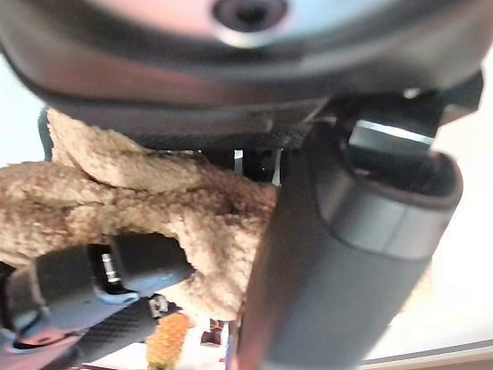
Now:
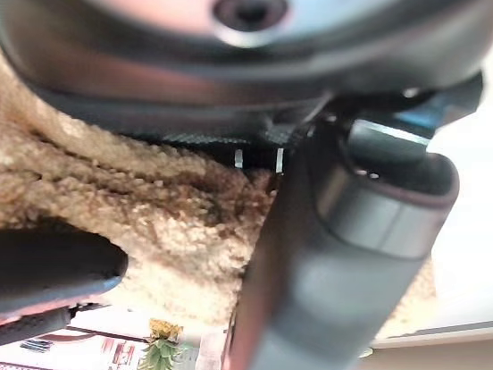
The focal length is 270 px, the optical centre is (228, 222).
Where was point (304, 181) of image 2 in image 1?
on the gripper
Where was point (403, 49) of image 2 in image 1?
on the gripper
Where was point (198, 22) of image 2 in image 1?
on the gripper
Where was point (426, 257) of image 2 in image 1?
on the gripper
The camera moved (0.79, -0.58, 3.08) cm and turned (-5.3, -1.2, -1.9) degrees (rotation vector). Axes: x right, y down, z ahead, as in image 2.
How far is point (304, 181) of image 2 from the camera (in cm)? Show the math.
Same point in image 1: it moves with the camera, so can't triangulate
Depth by eye: about 6.1 cm
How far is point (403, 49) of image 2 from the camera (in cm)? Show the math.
Same point in image 1: it moves with the camera, so can't triangulate
Depth by eye: about 4.8 cm
